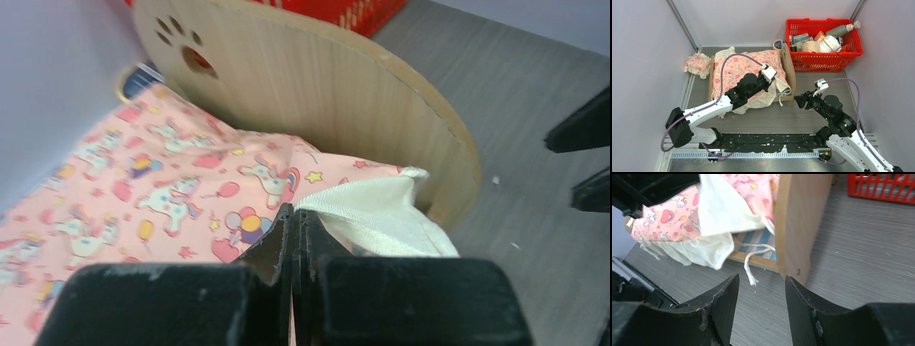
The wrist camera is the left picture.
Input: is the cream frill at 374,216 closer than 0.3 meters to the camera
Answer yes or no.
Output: Yes.
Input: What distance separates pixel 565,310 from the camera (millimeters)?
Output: 323 millimeters.
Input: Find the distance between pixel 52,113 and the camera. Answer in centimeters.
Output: 48.8 centimeters.
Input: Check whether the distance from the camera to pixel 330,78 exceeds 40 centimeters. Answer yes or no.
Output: No.
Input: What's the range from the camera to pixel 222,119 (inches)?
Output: 15.5 inches.
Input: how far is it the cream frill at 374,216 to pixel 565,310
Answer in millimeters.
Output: 313 millimeters.
